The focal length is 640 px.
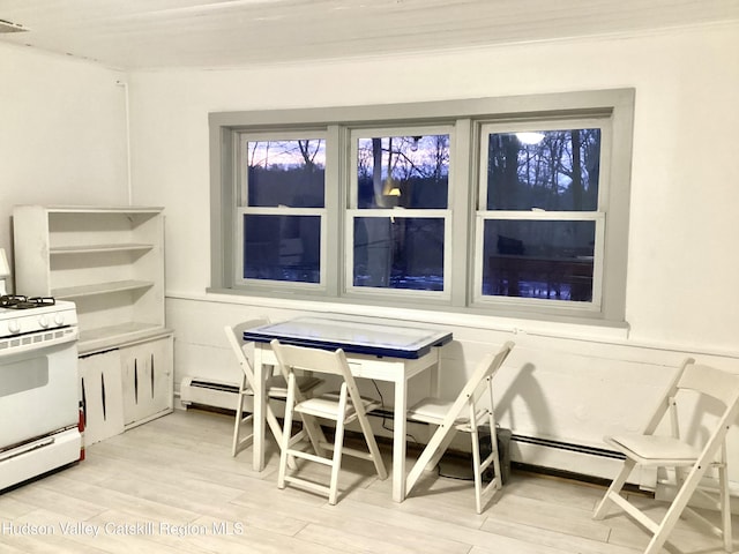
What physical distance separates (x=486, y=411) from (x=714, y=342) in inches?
47.5

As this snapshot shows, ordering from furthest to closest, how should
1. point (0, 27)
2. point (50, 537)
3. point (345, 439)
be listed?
1. point (345, 439)
2. point (0, 27)
3. point (50, 537)

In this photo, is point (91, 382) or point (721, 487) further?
point (91, 382)

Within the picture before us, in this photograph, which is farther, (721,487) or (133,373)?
(133,373)

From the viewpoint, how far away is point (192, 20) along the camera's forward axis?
3340 mm

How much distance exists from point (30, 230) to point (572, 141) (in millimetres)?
3207

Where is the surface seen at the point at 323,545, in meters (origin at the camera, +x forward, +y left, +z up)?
(2.88, 0.20, -1.20)

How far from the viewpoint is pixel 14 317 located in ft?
10.6

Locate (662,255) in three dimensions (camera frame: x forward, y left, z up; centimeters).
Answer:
(337, -153, 11)

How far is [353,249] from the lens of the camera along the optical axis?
14.3 feet

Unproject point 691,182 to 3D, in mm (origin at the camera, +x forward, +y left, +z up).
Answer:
(3277, -1635, 478)

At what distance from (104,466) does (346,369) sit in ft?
5.35

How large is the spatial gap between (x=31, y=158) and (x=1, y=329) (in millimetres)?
1392

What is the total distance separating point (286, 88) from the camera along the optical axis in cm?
427

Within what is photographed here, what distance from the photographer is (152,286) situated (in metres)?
4.63

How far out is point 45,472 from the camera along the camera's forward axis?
11.5ft

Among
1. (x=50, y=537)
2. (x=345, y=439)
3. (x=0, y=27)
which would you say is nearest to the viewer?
(x=50, y=537)

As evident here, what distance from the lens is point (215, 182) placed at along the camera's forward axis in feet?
14.9

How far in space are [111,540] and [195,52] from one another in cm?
285

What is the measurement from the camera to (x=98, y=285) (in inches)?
173

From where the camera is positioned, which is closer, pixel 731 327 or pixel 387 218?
pixel 731 327

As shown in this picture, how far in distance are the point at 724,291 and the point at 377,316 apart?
1.93 metres

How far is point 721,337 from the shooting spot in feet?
10.7
